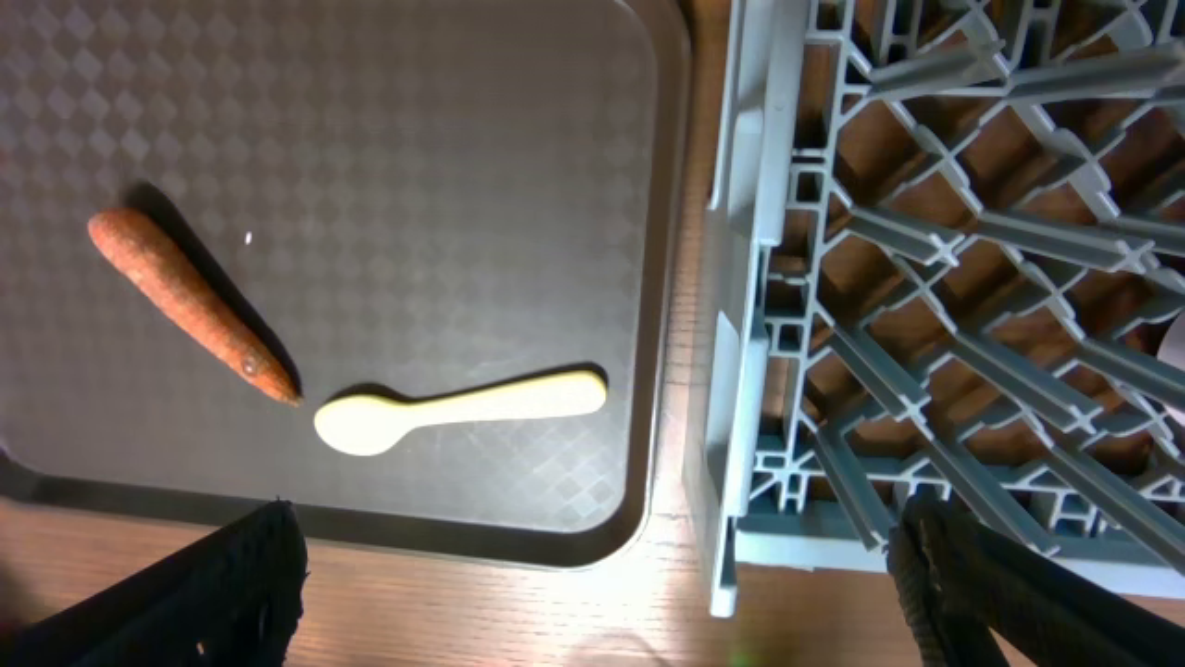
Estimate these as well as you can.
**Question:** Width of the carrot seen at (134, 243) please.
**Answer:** 2.2 centimetres

